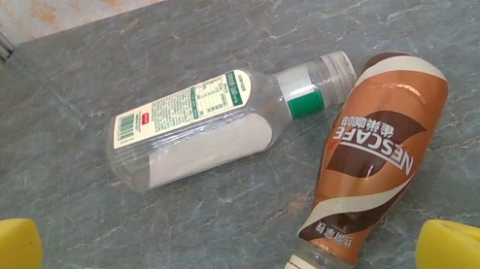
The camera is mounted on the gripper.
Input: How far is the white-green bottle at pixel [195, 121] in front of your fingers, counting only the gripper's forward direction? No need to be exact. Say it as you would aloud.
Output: Eighteen centimetres
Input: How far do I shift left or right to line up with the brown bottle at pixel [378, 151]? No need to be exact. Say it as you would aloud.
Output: Nine centimetres to the right
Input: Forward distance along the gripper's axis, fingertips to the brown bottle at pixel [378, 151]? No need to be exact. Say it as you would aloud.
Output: Twelve centimetres
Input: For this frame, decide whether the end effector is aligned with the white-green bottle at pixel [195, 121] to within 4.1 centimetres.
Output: No
